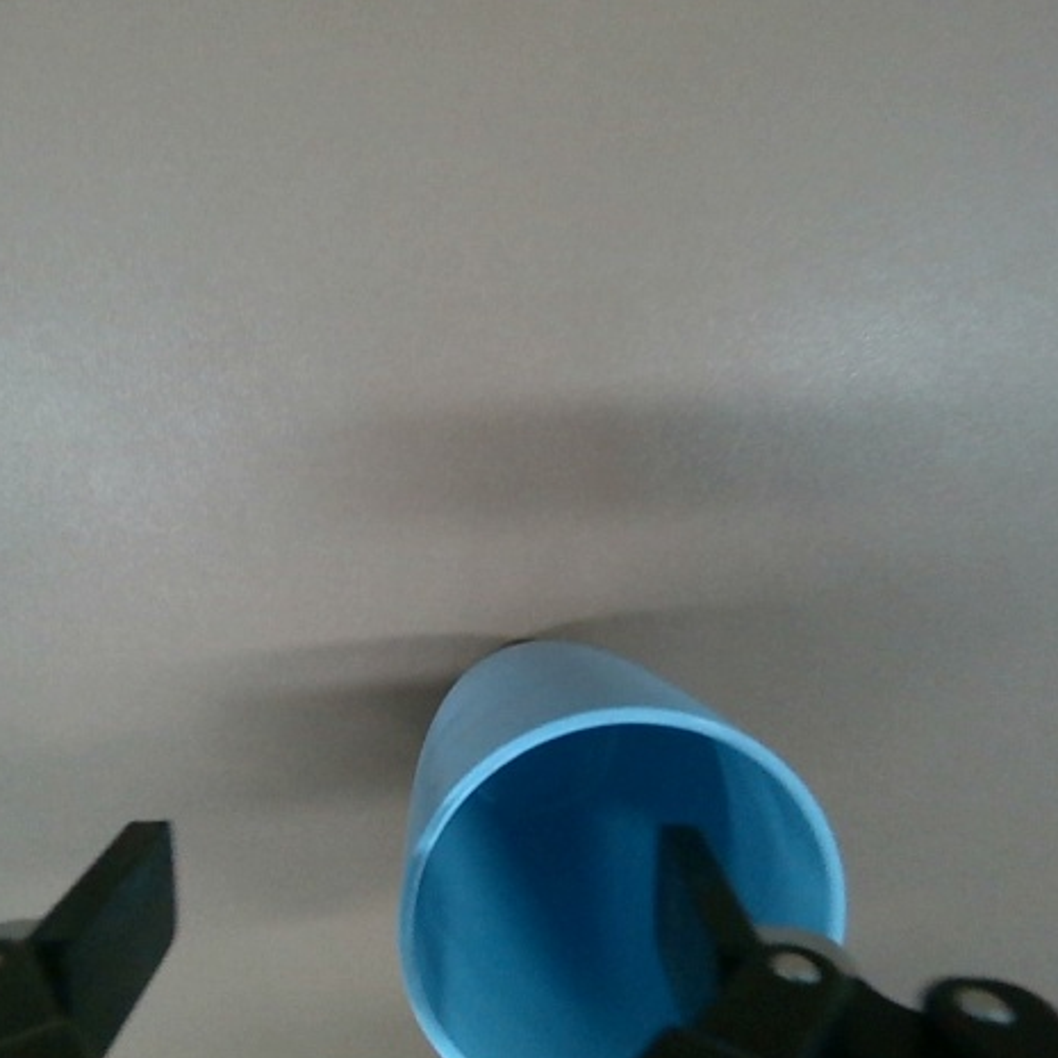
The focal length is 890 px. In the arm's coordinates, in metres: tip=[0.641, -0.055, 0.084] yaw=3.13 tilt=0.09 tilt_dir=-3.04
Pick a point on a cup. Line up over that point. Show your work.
Cup: at (599, 949)
Where the gripper would land: (413, 882)
Error right in the picture: about 0.039 m
Error up in the picture: about -0.025 m
Picture right, in the arm's axes = (cos(yaw), sin(yaw)) = (cos(3.13), sin(3.13)) = (-1.000, 0.012)
Picture up, in the arm's axes = (-sin(yaw), cos(yaw)) = (-0.012, -1.000)
Move = error right * picture right + error up * picture up = 0.039 * (-1.000, 0.012) + (-0.025) * (-0.012, -1.000) = (-0.039, 0.025) m
New position = tip + move = (0.641, -0.055) + (-0.039, 0.025) = (0.602, -0.030) m
Length of the move = sqrt((-0.039)^2 + 0.025^2) = 0.046 m
Lined up before the move (within 0.02 m)? 0.046 >= 0.02, so no
